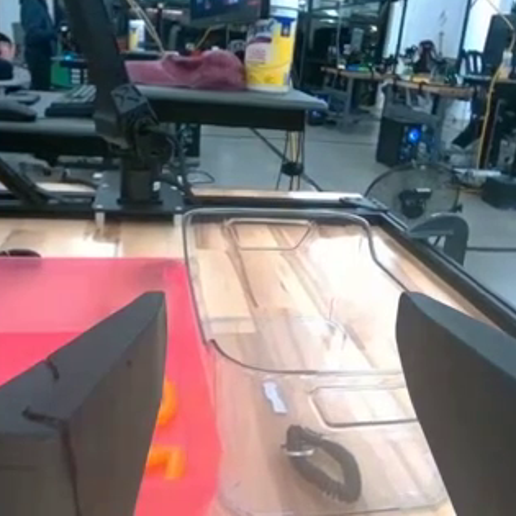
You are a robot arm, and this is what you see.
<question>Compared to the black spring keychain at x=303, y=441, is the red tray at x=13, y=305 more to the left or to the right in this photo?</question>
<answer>left</answer>
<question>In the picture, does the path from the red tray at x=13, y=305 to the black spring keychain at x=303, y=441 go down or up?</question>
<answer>down</answer>
